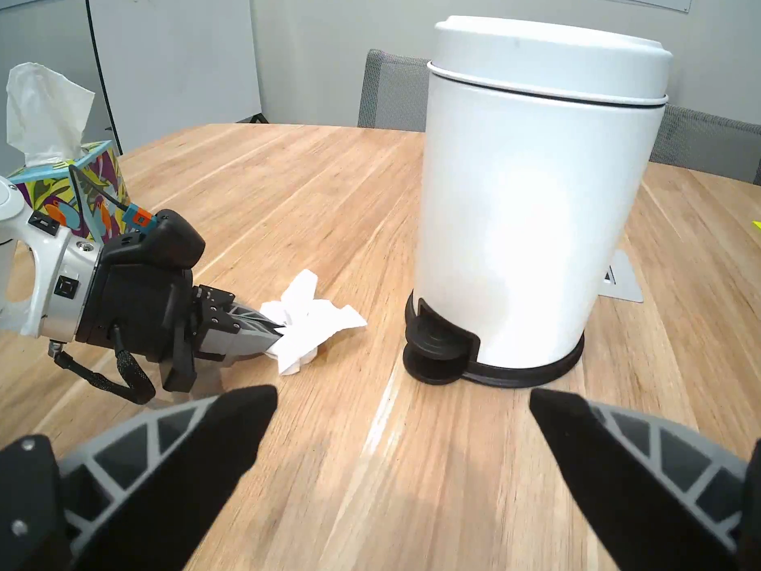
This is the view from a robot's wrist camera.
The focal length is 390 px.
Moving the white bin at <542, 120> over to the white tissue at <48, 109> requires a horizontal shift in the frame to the left.
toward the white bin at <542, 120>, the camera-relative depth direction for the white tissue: closer
